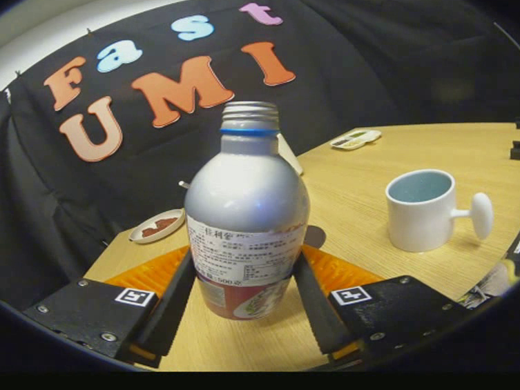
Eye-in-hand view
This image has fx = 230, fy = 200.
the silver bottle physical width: 2.2 inches
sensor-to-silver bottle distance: 3.5 inches
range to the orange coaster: 4.0 inches
